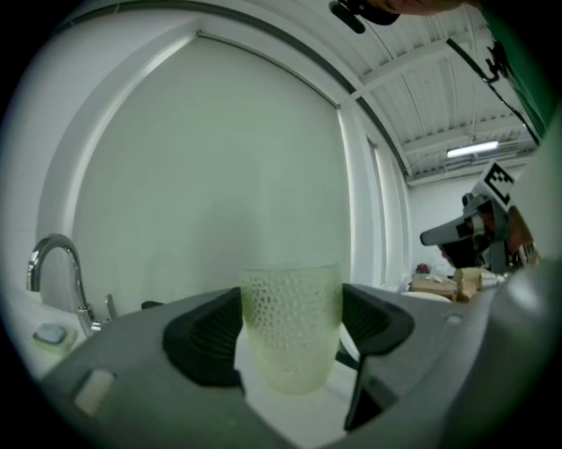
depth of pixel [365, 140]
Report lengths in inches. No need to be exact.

47in

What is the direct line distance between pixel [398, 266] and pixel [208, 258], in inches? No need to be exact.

93in

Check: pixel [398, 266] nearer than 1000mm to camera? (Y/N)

N

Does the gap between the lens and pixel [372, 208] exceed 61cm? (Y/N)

Y

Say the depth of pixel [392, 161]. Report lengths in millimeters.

2216mm

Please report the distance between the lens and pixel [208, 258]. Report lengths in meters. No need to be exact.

0.43m

